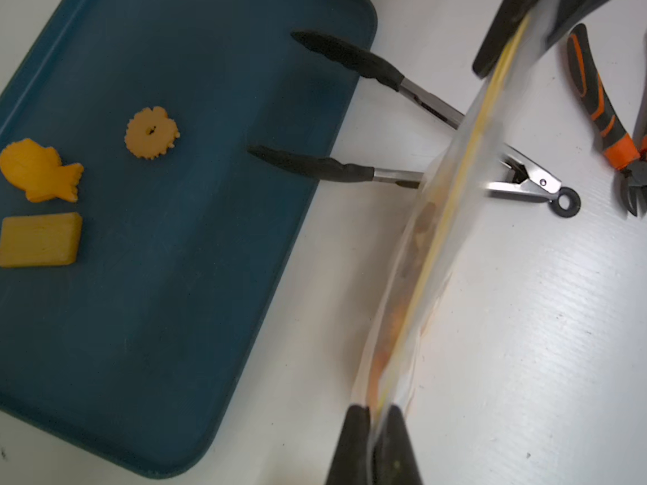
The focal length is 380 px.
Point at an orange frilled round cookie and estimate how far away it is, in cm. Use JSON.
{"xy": [152, 132], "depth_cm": 30.9}
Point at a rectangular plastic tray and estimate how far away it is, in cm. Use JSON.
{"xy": [162, 284], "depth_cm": 28.1}
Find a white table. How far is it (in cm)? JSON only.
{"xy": [567, 343], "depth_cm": 27.5}
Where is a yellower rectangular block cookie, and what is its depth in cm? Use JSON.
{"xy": [38, 239], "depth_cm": 28.0}
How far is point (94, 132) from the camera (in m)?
0.31
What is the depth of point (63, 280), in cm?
28.2
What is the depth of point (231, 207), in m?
0.29
